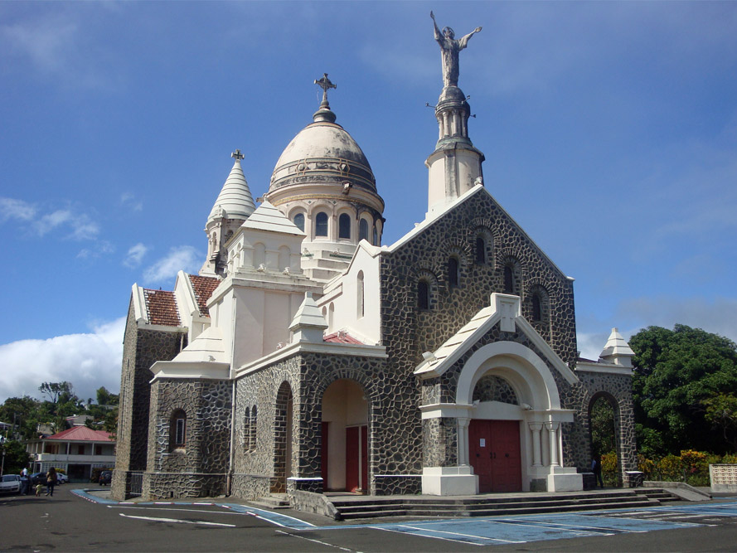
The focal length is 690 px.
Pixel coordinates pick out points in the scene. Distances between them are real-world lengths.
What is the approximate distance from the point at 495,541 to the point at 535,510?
5.77 m

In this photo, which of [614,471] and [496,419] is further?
[614,471]

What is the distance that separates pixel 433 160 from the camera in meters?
27.2

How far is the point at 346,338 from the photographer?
21669 millimetres

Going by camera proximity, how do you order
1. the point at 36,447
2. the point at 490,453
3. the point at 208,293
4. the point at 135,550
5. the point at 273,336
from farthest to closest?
the point at 36,447
the point at 208,293
the point at 273,336
the point at 490,453
the point at 135,550

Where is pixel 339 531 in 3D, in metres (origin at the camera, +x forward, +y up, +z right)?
(13.81, -5.12, -0.58)

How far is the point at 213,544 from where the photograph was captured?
12.0 meters

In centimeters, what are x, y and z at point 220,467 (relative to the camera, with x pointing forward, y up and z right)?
(2329, -645, -502)

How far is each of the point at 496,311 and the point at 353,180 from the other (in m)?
14.6

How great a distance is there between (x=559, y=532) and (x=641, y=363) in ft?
95.8

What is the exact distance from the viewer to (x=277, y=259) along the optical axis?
2742 cm

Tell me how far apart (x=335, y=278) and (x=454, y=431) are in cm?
891

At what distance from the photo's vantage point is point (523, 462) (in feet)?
68.6

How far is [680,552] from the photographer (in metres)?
10.6

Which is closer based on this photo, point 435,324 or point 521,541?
point 521,541

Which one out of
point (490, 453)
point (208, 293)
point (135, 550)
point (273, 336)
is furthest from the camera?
point (208, 293)

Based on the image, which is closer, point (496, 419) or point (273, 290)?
point (496, 419)

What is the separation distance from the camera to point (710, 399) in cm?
3406

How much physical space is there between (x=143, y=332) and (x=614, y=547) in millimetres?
21340

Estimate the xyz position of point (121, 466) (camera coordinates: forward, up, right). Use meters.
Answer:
(27.23, -7.52, -9.79)

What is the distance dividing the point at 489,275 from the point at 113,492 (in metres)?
17.6

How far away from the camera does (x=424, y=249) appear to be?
72.3 ft

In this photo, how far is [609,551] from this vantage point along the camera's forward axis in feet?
35.3
